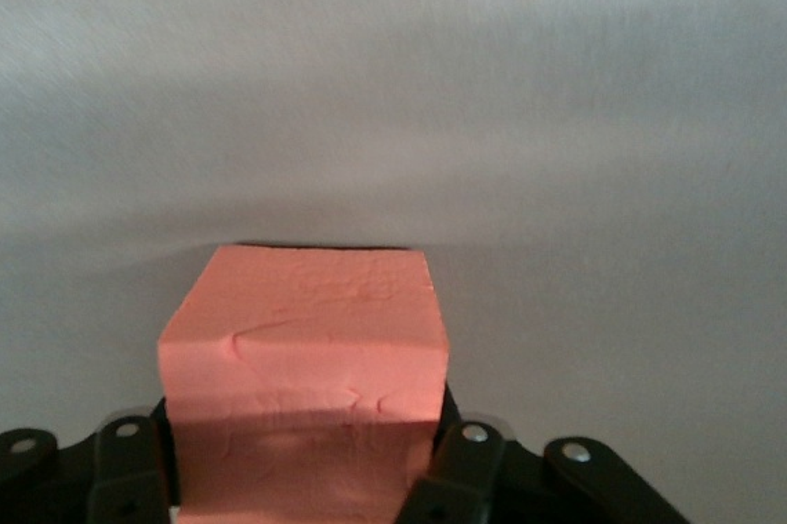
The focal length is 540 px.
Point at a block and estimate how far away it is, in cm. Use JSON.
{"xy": [304, 357], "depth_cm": 11.4}
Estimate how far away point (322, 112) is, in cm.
15.7
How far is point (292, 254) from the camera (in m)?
0.16
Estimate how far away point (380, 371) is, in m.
0.12
